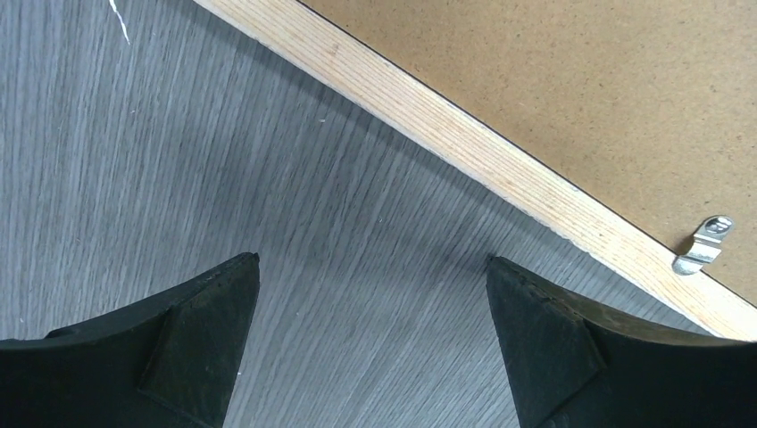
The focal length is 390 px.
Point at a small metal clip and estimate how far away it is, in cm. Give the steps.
Pixel: (716, 226)
Opposite edges: (683, 275), (727, 216)
Apparent span = √((727 − 683)² + (275 − 216)²) = 74 px
Real span ≈ 2.2 cm
Depth = focal length × real span / apparent span = 390 × 2.2 / 74 = 11.6 cm
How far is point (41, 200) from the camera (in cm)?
15.8
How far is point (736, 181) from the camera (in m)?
0.114
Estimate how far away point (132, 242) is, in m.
0.162
